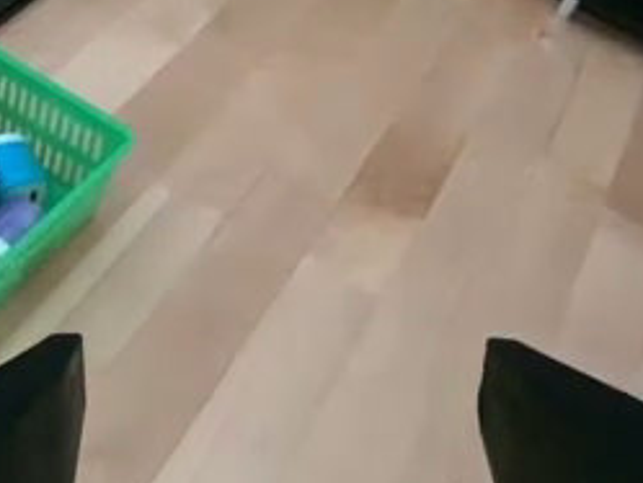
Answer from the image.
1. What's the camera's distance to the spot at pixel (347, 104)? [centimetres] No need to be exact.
55 centimetres.
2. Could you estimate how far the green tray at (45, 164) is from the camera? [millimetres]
436 millimetres.
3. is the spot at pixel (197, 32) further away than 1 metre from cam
No.
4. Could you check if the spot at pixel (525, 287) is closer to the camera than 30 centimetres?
No.
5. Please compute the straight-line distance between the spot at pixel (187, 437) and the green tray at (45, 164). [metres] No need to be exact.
0.17 metres.
